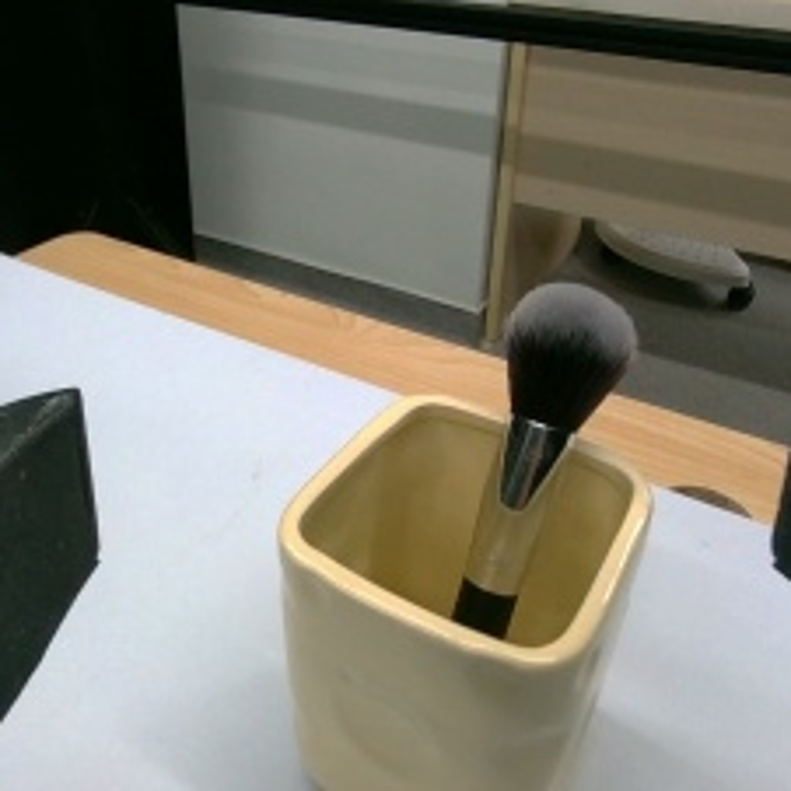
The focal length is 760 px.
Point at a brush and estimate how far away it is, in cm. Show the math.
Location: (568, 327)
Edge pixels: (466, 564), (592, 291)
Apparent size = √((592 - 466)² + (564 - 291)²) = 301 px
Actual size ≈ 8.4 cm
Depth = focal length · actual size / apparent size = 760 · 8.4 / 301 = 21.2 cm
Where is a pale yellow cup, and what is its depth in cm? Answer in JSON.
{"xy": [439, 708], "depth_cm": 17.7}
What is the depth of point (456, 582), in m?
0.262
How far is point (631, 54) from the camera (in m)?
0.946
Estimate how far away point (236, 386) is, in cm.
43.8
